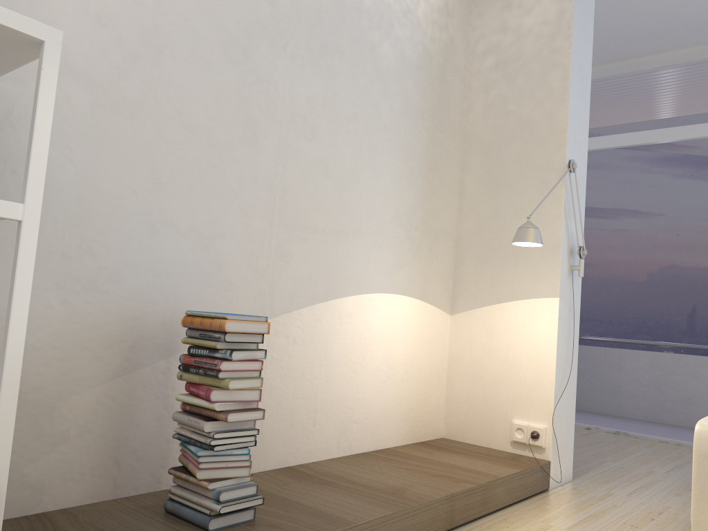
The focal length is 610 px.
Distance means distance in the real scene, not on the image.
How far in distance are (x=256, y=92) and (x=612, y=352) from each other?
18.3ft

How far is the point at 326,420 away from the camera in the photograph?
307 centimetres

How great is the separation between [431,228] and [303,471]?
169 centimetres

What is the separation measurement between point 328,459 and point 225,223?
132cm

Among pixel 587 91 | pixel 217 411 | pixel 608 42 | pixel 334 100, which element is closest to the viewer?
pixel 217 411

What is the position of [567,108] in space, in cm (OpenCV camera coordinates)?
(127, -93, 364)

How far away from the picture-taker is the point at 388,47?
3.45 metres

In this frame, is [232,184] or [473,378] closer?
[232,184]

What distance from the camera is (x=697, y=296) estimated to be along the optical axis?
9938 millimetres

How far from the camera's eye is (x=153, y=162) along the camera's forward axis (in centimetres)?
231

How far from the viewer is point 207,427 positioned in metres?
2.01

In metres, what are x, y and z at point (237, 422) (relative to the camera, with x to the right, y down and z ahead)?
(-0.39, 0.52, 2.04)

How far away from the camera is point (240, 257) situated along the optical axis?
8.66 ft

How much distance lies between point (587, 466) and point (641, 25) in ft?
12.2

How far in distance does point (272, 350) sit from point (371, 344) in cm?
73

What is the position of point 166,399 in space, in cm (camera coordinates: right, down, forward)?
(-72, 52, 236)

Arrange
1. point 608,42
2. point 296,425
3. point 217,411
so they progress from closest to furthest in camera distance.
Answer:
point 217,411 < point 296,425 < point 608,42

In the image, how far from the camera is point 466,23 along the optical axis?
13.5 ft

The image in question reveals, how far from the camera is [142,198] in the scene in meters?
2.28

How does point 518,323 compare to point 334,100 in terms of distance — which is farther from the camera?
point 518,323

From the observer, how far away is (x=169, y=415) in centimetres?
238

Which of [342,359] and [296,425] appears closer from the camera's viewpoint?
[296,425]

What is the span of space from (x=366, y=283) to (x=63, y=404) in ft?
5.46
